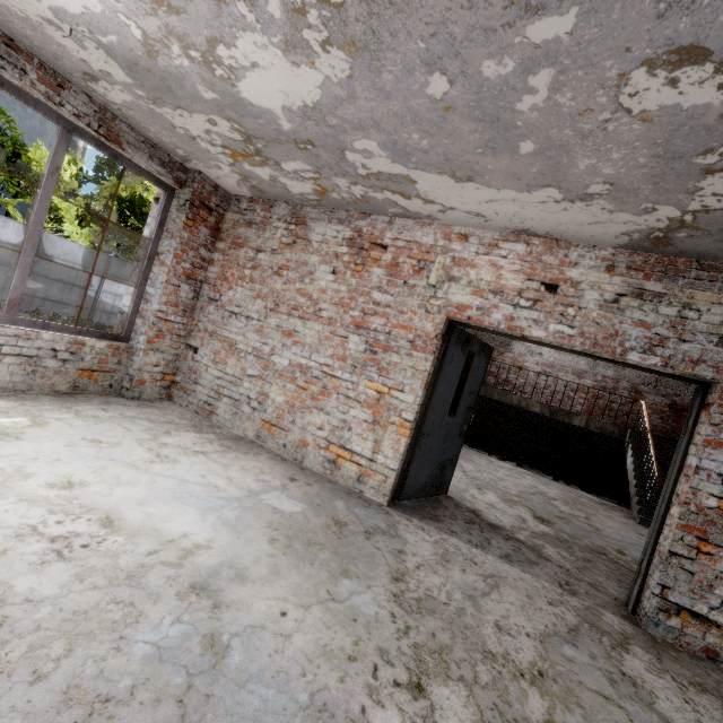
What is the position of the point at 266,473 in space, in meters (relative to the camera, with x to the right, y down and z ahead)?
(-1.01, 1.19, 3.83)

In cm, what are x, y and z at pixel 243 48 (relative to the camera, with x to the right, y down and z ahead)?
(-78, -208, 240)

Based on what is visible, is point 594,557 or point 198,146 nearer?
point 198,146

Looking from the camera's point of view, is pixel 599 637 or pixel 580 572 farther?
pixel 580 572

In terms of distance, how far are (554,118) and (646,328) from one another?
84.8 inches

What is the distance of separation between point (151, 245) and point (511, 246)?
4.51 m

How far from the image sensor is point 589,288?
137 inches

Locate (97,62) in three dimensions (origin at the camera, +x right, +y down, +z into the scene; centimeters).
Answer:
(-226, -256, 309)

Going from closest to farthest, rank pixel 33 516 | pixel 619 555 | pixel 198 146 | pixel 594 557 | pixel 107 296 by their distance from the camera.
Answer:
1. pixel 33 516
2. pixel 198 146
3. pixel 594 557
4. pixel 619 555
5. pixel 107 296

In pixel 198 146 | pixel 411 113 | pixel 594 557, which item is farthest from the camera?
pixel 594 557

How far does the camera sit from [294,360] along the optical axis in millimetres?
4633

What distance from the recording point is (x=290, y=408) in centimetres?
458

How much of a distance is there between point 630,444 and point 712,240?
25.2 feet

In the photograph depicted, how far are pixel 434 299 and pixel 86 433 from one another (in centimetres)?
375

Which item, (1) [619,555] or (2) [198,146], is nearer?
(2) [198,146]

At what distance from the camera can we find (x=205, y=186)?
4.94m

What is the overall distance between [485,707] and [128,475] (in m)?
2.87

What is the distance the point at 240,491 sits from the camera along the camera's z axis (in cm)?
325

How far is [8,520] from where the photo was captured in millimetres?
2047

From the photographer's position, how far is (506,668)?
2.12 meters

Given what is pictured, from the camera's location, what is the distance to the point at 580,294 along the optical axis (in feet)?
11.5

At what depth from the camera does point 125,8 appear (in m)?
2.38

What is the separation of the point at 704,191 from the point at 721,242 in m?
0.77
